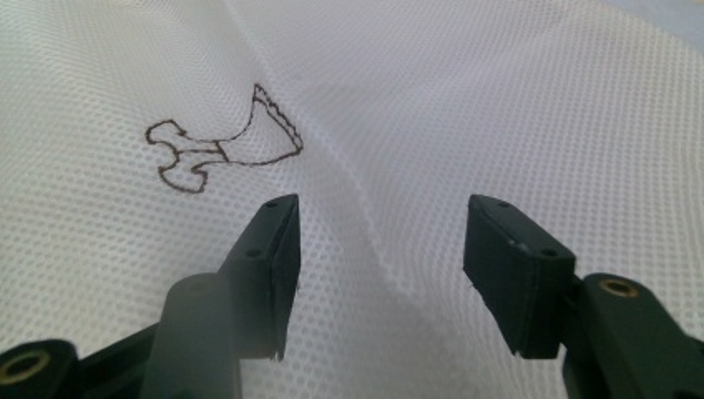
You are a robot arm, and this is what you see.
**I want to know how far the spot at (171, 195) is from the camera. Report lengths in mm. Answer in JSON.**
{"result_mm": 170}

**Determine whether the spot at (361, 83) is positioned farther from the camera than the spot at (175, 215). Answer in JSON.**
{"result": true}

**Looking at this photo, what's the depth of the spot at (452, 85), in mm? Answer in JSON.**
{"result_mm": 225}

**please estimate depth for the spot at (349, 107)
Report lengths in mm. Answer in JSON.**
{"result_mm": 211}

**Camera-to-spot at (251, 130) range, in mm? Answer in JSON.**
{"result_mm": 201}

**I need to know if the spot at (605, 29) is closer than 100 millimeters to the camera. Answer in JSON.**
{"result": false}

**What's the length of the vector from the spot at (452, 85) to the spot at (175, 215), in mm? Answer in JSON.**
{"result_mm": 174}

